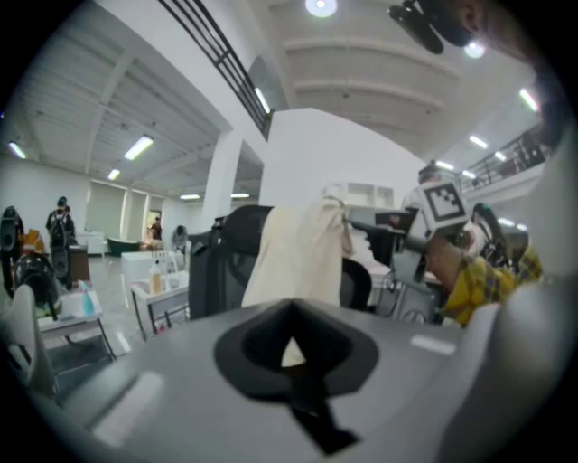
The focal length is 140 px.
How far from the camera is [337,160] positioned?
81.60 inches

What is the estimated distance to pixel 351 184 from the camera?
1757 millimetres

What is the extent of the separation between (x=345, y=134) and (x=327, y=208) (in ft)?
8.77

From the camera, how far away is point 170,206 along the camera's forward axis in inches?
168.52

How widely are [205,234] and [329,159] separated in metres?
2.15

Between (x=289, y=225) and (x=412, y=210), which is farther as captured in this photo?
(x=289, y=225)

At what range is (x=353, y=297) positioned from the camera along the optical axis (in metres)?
0.30

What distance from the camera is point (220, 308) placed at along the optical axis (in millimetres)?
392

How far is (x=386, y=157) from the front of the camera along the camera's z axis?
1.92 m

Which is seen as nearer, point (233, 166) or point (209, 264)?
point (209, 264)

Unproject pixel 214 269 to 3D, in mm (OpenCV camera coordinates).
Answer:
(-267, 131, 433)

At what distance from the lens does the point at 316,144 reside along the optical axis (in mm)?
2166

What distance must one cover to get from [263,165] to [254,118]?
0.94 m

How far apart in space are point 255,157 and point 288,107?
3.47 m

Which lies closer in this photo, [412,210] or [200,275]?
[412,210]

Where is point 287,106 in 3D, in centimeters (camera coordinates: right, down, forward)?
(-9.7, -433.2, 369.6)

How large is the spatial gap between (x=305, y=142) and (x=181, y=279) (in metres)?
2.79

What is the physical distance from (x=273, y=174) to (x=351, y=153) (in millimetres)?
1428

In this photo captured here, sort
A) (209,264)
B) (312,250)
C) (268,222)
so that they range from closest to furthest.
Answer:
(312,250)
(268,222)
(209,264)

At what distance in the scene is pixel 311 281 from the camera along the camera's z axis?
0.26 m

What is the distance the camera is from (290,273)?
279 millimetres

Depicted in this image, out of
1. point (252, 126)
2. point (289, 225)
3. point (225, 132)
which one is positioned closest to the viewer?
point (289, 225)

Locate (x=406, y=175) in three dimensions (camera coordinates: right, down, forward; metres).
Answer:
(2.017, -0.970, 1.830)
